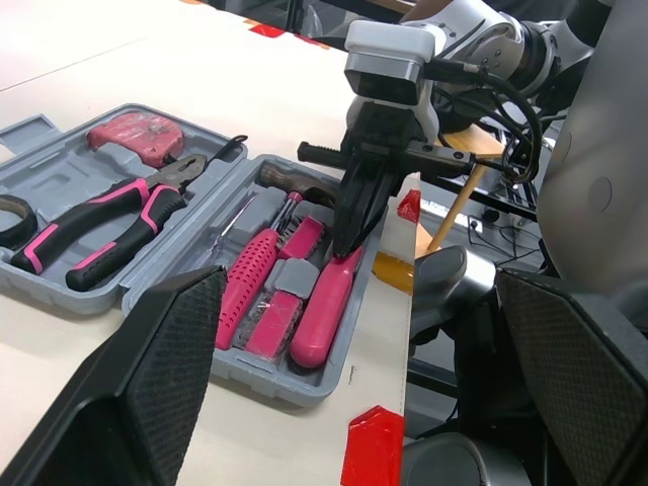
What distance separates the pink handles at 319,304 from the camera? Reply in plain English. Looking through the camera, the pink handles at 319,304 are about 237 mm away.
Is the surface at 595,363 nearer to the point the photo was taken from than the surface at 194,132? Write 1 for yes and 0 for no. 1
Tell me by how much the surface at 78,309 is farther from the camera than the surface at 619,446. Reply in plain English. The offset in depth of the surface at 78,309 relative to the surface at 619,446 is 144 mm.
From where this photo was taken, how far away is the surface at 343,329? Reply in plain English. The scene depth at the surface at 343,329 is 236 mm.
